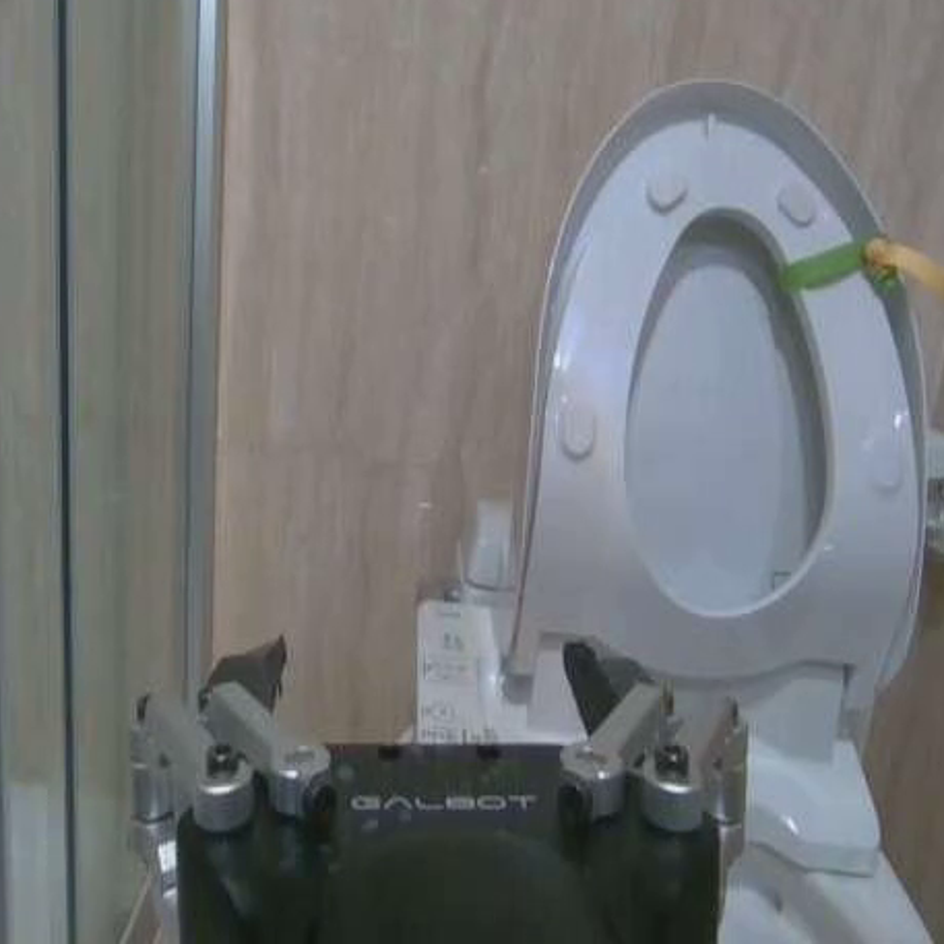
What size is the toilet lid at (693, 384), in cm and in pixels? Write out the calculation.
True size ≈ 37.5 cm
Endpoints: (538, 371), (920, 405)
Apparent size = √((920 - 538)² + (405 - 371)²) = 384 px
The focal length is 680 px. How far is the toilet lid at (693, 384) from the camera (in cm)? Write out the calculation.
Depth = focal length · true size / apparent size = 680 · 37.5 / 384 = 66.4 cm
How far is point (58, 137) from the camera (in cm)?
62.0
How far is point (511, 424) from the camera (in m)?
1.005
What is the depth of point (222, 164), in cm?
95.0
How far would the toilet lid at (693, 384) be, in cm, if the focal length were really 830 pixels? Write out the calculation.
Depth = focal length · true size / apparent size = 830 · 37.5 / 384 = 81.1 cm
